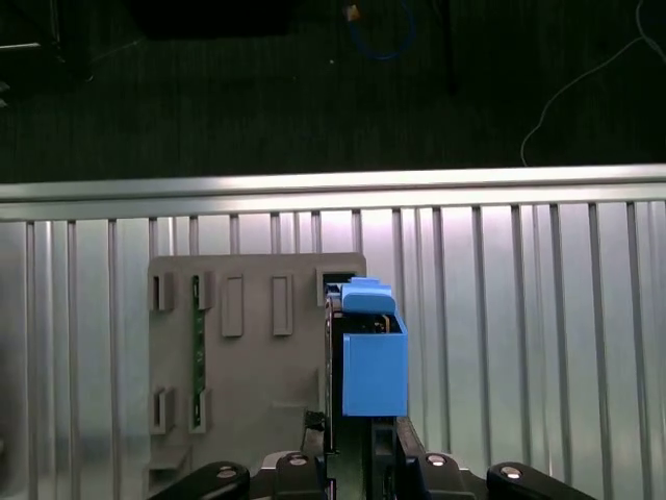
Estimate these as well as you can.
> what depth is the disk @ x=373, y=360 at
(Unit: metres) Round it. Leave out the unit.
0.12
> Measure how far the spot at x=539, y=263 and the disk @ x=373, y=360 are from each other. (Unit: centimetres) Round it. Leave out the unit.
35
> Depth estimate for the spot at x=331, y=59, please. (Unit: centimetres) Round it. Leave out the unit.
122
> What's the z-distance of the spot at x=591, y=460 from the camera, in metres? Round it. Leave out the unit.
0.40
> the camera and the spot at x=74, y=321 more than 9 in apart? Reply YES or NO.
YES.
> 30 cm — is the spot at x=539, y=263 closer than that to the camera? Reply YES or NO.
NO.
